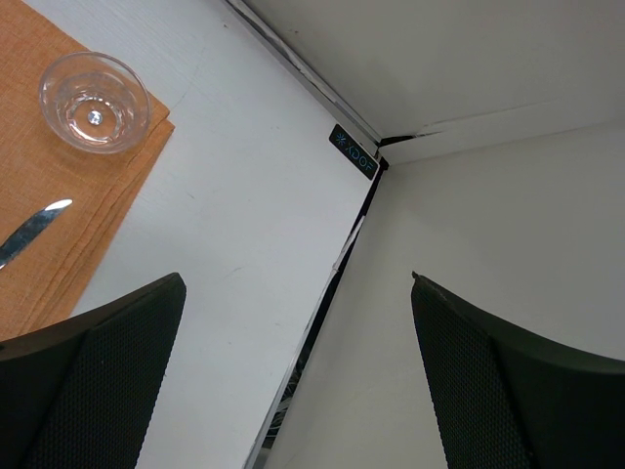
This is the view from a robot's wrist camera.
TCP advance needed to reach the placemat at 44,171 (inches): 8.1
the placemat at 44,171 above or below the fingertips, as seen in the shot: above
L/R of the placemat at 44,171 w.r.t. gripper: left
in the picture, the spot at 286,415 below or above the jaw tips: below
